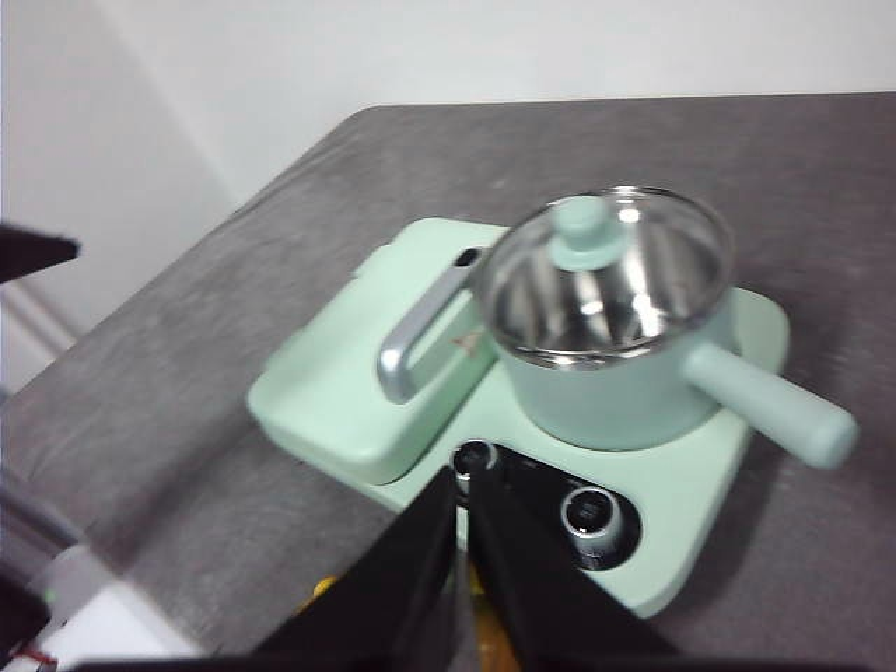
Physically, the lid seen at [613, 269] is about 15.4 centimetres in length.
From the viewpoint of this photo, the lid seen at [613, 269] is 38.5 centimetres away.
